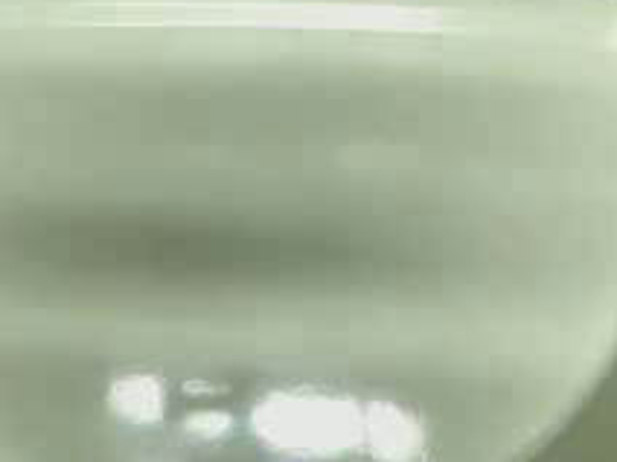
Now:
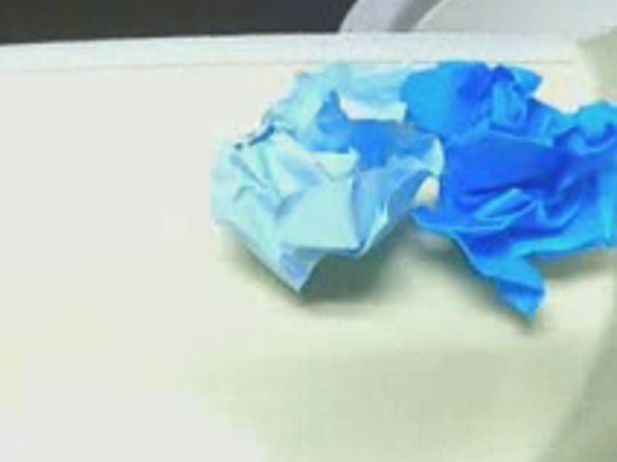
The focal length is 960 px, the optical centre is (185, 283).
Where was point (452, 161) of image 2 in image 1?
moved
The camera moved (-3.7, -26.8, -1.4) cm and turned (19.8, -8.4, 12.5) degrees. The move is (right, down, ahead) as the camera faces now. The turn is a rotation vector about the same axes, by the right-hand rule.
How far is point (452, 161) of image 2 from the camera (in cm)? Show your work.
Same point in image 1: it moved, so can't triangulate
Depth by eye ≈ 17.0 cm
